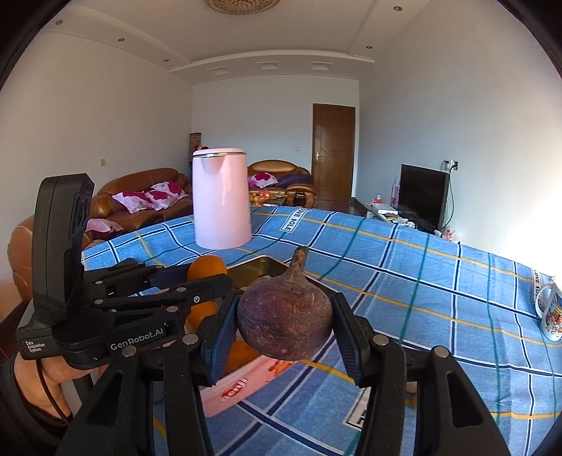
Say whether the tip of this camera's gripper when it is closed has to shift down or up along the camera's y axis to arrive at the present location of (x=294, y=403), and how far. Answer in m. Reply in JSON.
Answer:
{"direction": "down", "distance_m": 0.110}

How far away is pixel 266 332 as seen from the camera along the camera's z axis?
9.0cm

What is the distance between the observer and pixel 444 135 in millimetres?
1284

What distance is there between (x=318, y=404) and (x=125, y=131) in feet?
11.822

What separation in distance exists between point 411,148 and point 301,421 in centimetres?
255.0

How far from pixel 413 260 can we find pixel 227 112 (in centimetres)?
464.0

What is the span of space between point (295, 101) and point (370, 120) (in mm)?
1581

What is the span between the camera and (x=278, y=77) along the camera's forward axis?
11.465 ft

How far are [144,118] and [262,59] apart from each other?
7.452ft

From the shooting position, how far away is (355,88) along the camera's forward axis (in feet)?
11.465

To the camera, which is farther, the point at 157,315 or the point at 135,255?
the point at 135,255

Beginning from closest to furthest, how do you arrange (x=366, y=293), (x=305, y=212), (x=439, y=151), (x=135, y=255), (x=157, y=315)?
(x=157, y=315) → (x=366, y=293) → (x=135, y=255) → (x=305, y=212) → (x=439, y=151)

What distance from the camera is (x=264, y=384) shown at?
175mm

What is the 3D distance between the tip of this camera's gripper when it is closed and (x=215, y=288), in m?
0.064

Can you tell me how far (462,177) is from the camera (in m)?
1.145

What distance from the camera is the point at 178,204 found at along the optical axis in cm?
251.0

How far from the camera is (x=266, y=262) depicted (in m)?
0.336

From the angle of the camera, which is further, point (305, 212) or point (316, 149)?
point (316, 149)

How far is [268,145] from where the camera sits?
405.6cm

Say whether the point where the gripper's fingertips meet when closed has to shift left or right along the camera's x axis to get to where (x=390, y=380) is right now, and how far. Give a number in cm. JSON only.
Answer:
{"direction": "right", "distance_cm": 3.3}

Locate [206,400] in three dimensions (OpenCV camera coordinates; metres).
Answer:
(-0.060, 0.124, 0.127)

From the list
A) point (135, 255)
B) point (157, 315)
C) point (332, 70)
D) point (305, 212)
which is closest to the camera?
point (157, 315)

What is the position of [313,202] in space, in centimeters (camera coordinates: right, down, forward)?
(47.1, -62.5, 336.3)

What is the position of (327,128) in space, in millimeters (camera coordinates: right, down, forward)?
(892, -2317, 3944)

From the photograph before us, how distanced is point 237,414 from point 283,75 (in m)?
4.891

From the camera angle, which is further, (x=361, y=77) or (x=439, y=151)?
(x=361, y=77)

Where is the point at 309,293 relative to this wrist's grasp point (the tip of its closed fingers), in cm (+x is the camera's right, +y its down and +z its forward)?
(1.1, -1.2, -3.1)
